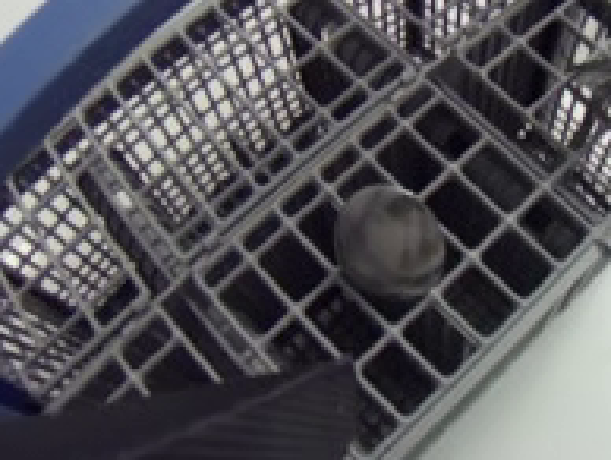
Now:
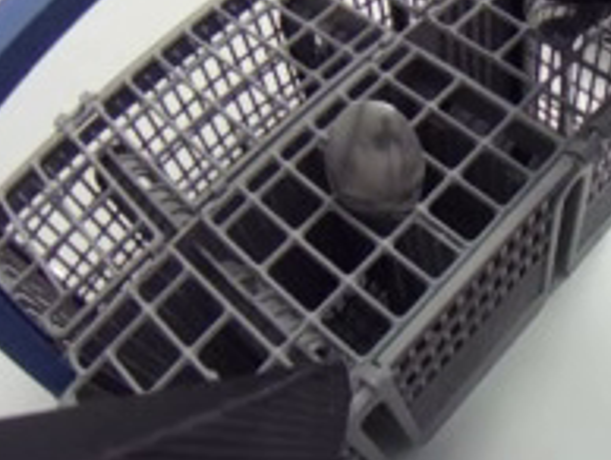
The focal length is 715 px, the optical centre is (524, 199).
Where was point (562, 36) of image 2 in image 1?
[601, 98]
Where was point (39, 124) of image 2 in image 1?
hidden
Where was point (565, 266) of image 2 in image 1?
[564, 305]
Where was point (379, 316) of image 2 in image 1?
[383, 411]
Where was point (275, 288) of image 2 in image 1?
[272, 368]
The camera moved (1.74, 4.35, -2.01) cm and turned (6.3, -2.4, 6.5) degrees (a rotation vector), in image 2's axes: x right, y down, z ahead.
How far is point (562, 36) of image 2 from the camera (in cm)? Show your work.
Match in image 1: (601, 98)
Lens distortion: small
With the camera's turn undone = (601, 98) rotated by (-6.3, 2.4, -6.5) degrees = (623, 167)
Shift in y = 167 - 36 = 131 px
Pixels from centre = 167 - 199 = -32 px
Depth = (focal length * move down - pixels from centre * move ahead) / shift = (715 * 4.35 - (-32) * (-2.01)) / 131 = (3110.25 - 64.32) / 131 = 3045.93 / 131 = 23.3 cm
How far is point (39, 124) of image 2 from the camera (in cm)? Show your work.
Match in image 1: hidden, so can't triangulate
Depth by eye ~ 36.0 cm
